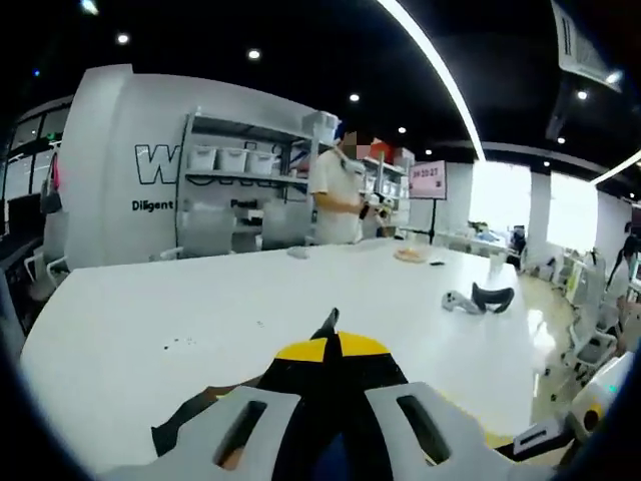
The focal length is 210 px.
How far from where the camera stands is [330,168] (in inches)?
53.51

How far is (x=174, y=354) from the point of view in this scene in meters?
0.28

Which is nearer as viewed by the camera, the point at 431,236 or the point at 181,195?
the point at 181,195

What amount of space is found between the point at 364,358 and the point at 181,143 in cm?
275.3

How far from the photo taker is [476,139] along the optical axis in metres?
3.09

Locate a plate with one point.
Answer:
(410, 254)

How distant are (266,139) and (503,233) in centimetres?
526.3

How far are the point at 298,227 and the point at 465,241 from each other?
235.7cm

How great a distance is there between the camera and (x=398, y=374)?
62mm

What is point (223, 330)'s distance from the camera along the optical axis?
0.40 m

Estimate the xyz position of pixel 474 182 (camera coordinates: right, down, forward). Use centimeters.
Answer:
(393.5, -151.6, 449.1)

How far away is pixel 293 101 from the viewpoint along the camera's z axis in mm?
2872

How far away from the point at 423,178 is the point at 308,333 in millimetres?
1978

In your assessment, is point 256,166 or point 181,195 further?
point 256,166

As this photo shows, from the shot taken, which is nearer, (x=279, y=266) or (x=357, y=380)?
(x=357, y=380)

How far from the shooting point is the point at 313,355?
82mm

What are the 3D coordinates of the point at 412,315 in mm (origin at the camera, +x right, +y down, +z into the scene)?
(246, 213, 544)

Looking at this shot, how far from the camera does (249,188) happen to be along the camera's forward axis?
2662 millimetres
